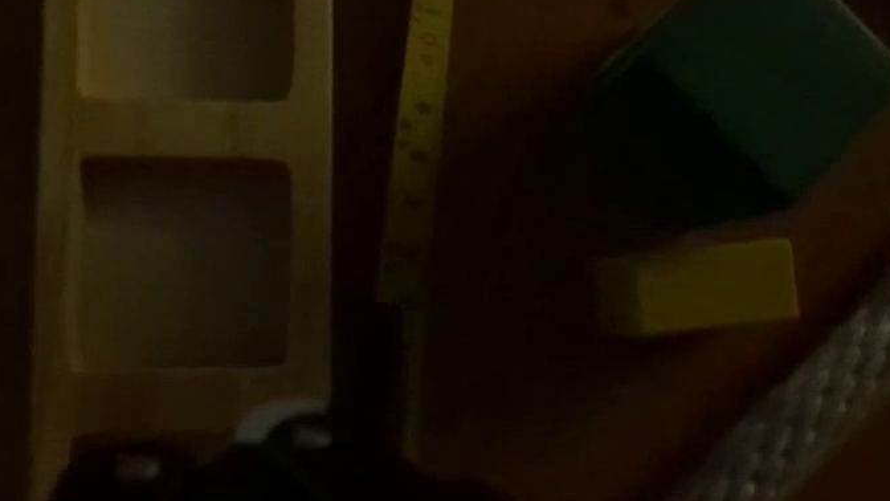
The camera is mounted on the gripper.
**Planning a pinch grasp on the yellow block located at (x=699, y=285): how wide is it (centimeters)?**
1.6

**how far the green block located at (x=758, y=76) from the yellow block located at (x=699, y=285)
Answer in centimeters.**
4.7

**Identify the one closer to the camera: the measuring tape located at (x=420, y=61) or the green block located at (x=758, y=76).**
green block

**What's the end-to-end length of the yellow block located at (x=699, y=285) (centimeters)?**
3.9

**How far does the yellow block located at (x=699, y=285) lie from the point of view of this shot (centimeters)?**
18.3

